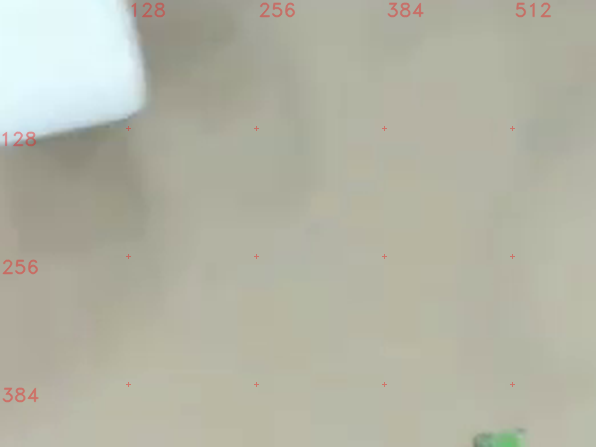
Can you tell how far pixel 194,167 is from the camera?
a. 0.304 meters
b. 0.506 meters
a. 0.304 meters
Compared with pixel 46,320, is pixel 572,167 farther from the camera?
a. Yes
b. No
a. Yes
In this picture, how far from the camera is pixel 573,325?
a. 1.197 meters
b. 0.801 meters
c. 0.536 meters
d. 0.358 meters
d. 0.358 meters
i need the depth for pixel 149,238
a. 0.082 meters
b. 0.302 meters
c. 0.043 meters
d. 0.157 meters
b. 0.302 meters
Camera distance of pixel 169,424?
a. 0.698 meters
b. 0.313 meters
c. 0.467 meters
b. 0.313 meters
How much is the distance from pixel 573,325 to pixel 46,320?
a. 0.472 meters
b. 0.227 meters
b. 0.227 meters
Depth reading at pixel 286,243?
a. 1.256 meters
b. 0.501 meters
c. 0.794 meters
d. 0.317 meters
d. 0.317 meters
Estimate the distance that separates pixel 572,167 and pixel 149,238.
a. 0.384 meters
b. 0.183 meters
b. 0.183 meters
